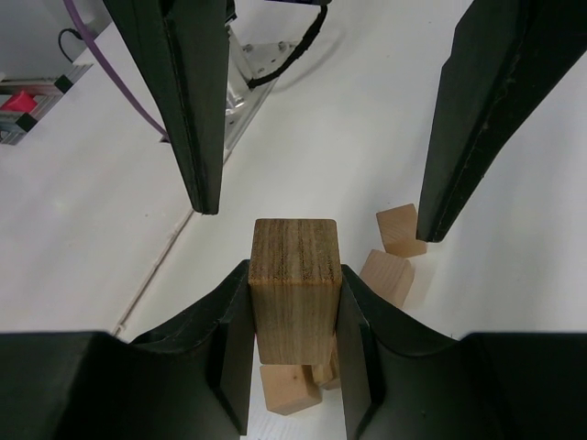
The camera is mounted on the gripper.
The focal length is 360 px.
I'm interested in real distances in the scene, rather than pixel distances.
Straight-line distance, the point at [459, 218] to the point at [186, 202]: 283 mm.
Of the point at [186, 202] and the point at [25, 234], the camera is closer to the point at [186, 202].
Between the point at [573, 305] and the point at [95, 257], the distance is 449 mm.
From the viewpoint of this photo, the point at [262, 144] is 423 mm away.
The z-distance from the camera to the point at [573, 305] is 227 mm.
